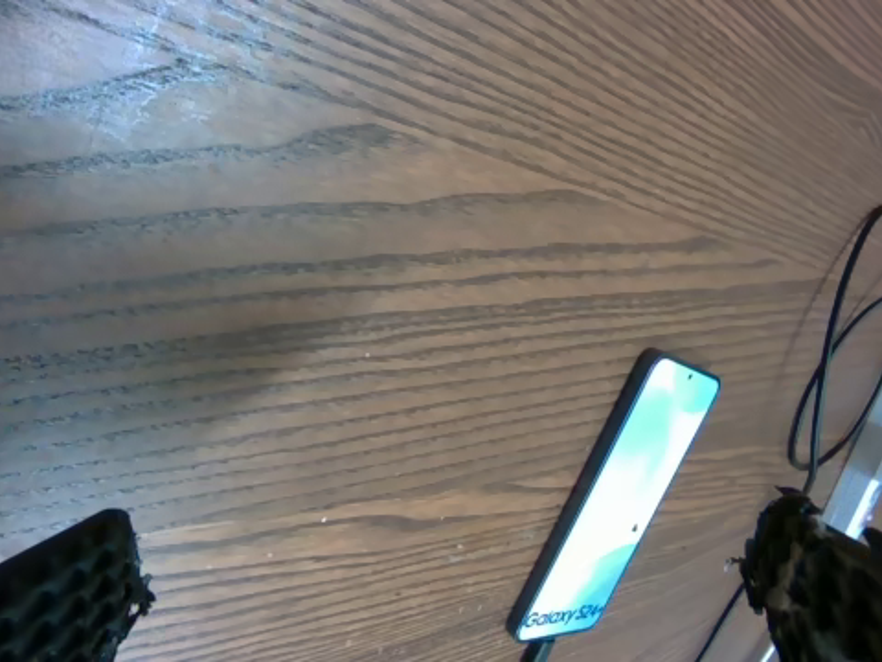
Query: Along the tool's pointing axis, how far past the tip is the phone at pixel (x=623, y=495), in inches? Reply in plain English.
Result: The remaining forward travel before the fingers are even with the phone at pixel (x=623, y=495) is 6.3 inches.
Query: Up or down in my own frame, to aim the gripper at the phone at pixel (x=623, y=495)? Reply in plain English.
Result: To aim directly at the phone at pixel (x=623, y=495), the end effector must shift, in its own frame, down.
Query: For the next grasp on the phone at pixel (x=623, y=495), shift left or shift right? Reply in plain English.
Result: To grasp the phone at pixel (x=623, y=495), the jaws have to slide right.
